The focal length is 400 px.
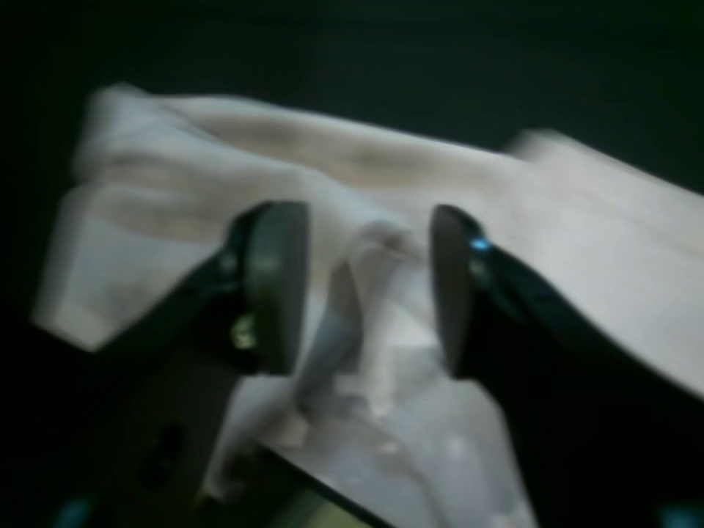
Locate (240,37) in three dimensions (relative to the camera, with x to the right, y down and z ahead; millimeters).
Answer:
(-66, -136, 243)

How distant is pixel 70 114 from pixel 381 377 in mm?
293

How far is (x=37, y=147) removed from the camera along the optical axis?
12.03 inches

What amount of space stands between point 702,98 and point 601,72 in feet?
0.136

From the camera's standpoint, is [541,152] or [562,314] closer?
[562,314]

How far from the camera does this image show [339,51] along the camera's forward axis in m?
0.221

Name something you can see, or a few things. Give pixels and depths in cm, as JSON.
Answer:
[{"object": "T-shirt", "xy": [628, 257], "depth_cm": 17.2}]

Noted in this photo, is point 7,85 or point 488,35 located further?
point 7,85

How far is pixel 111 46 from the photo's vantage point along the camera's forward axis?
279 mm

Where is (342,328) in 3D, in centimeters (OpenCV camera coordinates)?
(-0.4, 2.7, 16.9)

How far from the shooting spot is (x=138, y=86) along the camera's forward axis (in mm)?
271

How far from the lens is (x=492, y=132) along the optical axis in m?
0.193

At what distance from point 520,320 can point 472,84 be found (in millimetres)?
163

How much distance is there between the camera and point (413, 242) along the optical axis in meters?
0.170

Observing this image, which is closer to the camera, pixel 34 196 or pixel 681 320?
pixel 681 320

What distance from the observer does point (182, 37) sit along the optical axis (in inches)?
10.17

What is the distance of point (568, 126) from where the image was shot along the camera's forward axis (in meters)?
0.182

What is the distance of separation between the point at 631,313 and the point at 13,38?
455 millimetres
